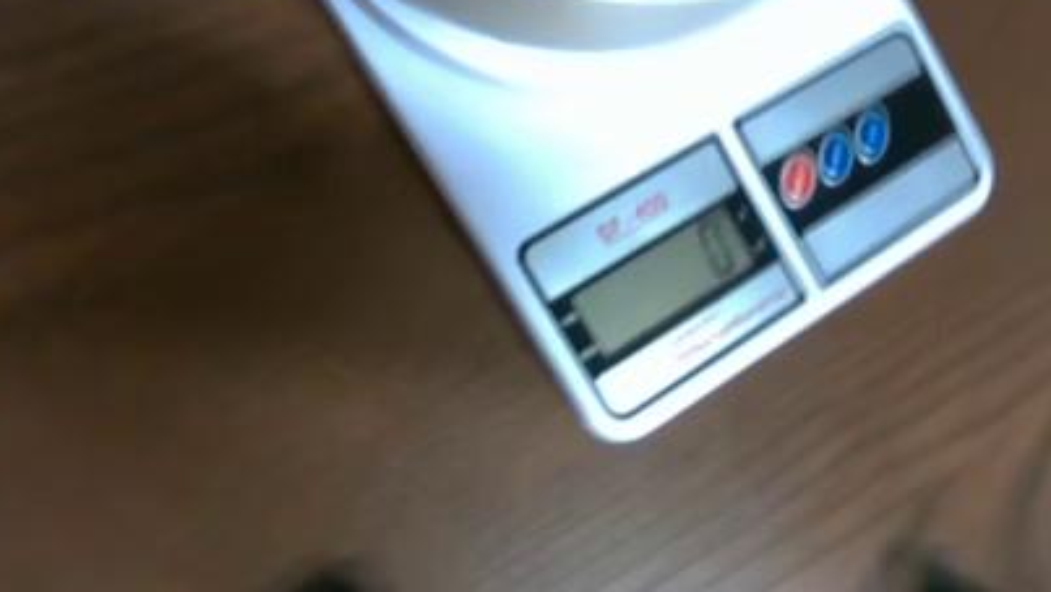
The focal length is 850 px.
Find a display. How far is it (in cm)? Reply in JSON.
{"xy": [645, 293], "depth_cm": 23.3}
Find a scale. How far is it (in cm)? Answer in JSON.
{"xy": [702, 178], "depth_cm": 23.9}
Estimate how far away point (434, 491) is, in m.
0.229
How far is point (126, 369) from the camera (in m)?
0.217
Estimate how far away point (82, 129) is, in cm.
22.3
